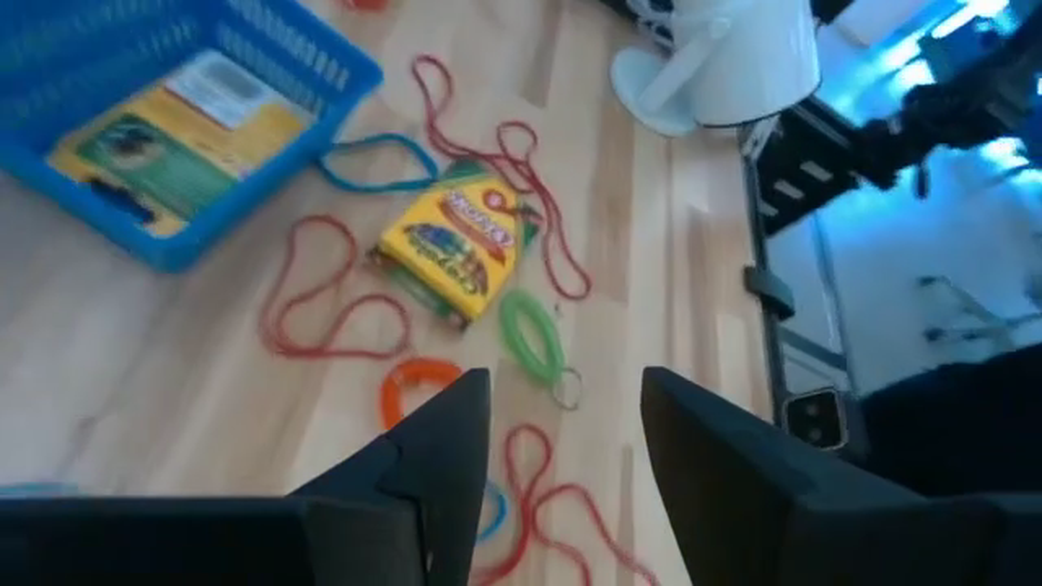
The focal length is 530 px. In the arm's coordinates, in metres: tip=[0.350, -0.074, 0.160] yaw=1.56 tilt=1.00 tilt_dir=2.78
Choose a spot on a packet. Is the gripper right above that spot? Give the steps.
Packet: at (455, 246)
Where the gripper would land: (369, 518)
Offset right in the picture ≈ 0.023 m
Offset up in the picture ≈ 0.151 m
Picture right, in the arm's axes = (cos(yaw), sin(yaw)) = (cos(1.56), sin(1.56)) = (0.011, 1.000)
Picture up, in the arm's axes = (-sin(yaw), cos(yaw)) = (-1.000, 0.011)
Move = offset right × picture right + offset up × picture up = 0.023 × (0.011, 1.000) + 0.151 × (-1.000, 0.011) = (-0.151, 0.025) m
New position = tip + move = (0.350, -0.074) + (-0.151, 0.025) = (0.199, -0.049) m
Length of the move = √((-0.151)² + 0.025²) = 0.153 m
Lined up (within 0.02 m)? 0.153 ≥ 0.02, so no
